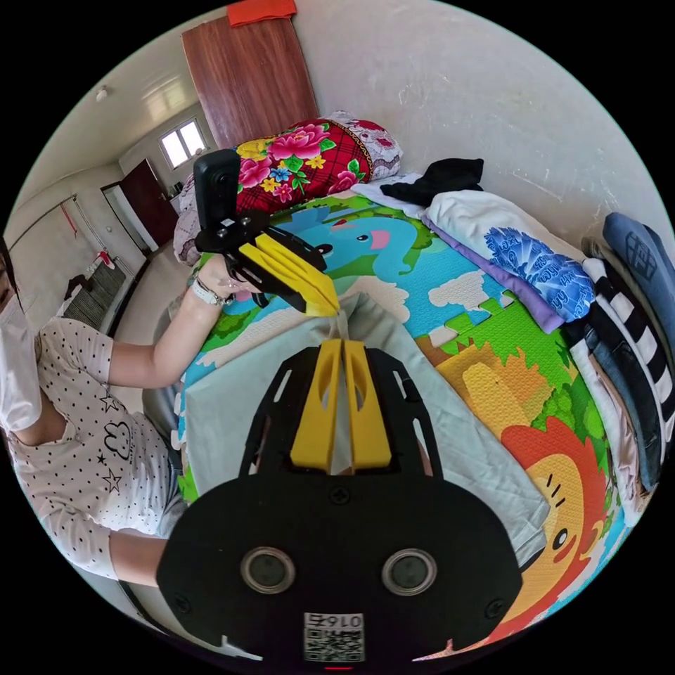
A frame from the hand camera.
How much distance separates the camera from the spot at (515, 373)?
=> 0.247 meters
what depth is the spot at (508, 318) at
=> 0.305 meters
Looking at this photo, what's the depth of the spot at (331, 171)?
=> 0.712 meters
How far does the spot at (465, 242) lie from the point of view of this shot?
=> 0.370 meters
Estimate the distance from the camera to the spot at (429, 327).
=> 0.330 meters
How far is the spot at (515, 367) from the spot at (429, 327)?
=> 0.170 meters
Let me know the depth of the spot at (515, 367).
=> 0.253 meters
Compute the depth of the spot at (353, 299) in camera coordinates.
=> 0.354 meters
